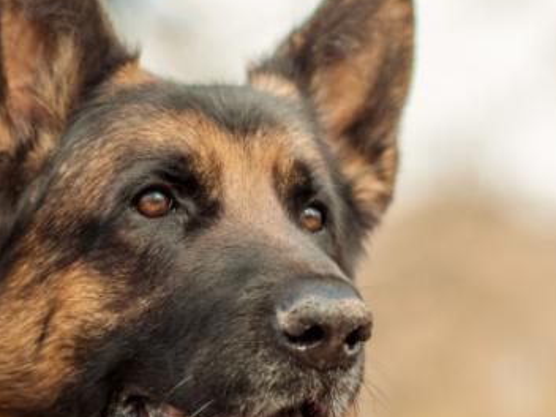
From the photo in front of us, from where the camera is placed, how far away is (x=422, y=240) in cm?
1943

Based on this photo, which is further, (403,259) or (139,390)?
(403,259)

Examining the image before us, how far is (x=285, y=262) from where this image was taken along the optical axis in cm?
261

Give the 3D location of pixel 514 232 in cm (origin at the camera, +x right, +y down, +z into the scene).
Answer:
(334, 35, 1927)

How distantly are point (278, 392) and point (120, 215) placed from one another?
517mm

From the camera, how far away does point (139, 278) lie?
8.89 feet

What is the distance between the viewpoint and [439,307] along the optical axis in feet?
63.5

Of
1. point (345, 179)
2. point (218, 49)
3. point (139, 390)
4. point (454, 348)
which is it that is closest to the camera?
point (139, 390)

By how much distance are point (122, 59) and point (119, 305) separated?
64 cm

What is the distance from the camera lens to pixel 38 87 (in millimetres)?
2942

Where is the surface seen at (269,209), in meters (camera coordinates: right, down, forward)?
(-0.02, 0.00, 2.84)

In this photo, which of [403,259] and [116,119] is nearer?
[116,119]

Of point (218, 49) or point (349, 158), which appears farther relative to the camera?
point (218, 49)

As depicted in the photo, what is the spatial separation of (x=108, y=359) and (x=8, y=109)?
1.96 feet

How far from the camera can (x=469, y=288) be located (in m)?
19.4

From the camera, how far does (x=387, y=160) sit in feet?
11.1

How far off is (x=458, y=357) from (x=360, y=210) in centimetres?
1577

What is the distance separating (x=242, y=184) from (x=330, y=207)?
0.31 m

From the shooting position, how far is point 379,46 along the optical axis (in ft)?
10.8

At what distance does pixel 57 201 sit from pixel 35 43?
0.35 meters

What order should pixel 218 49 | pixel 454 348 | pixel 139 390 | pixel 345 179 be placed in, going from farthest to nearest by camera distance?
pixel 454 348, pixel 218 49, pixel 345 179, pixel 139 390

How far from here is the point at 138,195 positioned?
109 inches

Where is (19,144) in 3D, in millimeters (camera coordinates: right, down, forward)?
(-545, -134, 2904)
